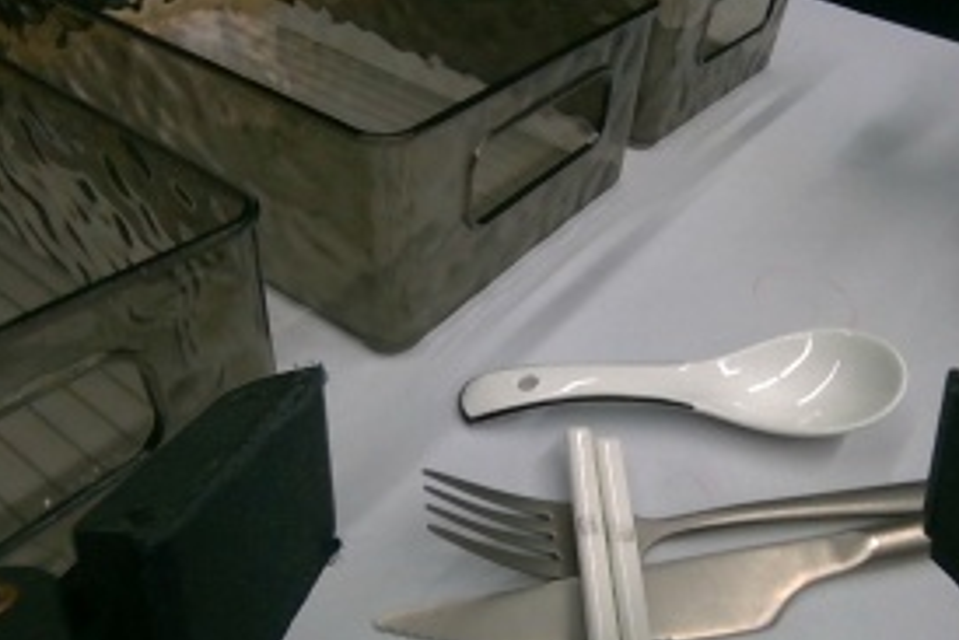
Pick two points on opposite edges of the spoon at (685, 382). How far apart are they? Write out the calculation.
True span ~ 13.2 cm
Opposite edges: (467, 382), (904, 382)
Apparent span = 904 - 467 = 437 px
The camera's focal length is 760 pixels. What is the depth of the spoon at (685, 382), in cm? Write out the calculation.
Distance from the camera = focal length * true span / apparent span = 760 * 13.2 / 437 = 23.0 cm
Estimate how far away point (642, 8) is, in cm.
27.0
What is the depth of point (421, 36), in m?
0.370
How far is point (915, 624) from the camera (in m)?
0.198
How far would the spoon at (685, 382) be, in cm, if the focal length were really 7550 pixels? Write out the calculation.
Distance from the camera = focal length * true span / apparent span = 7550 * 13.2 / 437 = 228.1 cm
